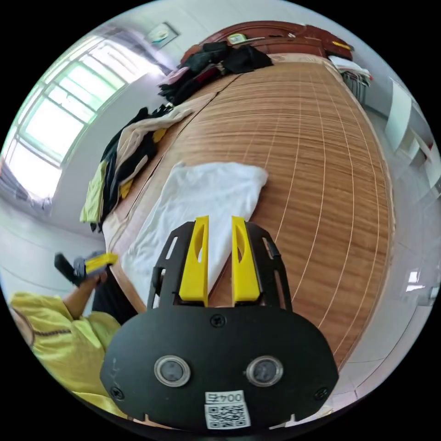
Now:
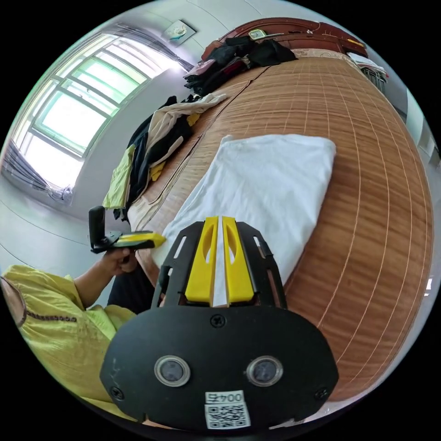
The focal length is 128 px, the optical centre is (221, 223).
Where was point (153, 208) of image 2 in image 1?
[122, 226]
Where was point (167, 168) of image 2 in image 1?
[134, 187]
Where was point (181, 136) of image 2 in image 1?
[146, 155]
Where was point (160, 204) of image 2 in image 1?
[127, 223]
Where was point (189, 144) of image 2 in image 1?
[152, 163]
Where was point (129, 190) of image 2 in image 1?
[103, 205]
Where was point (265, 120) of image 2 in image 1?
[214, 144]
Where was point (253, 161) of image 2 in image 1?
[192, 194]
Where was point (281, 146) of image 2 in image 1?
[215, 178]
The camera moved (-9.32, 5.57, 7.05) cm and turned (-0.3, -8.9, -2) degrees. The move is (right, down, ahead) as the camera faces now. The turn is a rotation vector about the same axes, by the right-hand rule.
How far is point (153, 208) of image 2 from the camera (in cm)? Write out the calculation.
Match in image 1: (122, 226)
Lens distortion: too large to triangulate
Depth ~ 45.2 cm
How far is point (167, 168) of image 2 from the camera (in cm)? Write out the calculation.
Match in image 1: (134, 187)
Lens distortion: too large to triangulate
Depth ~ 54.1 cm
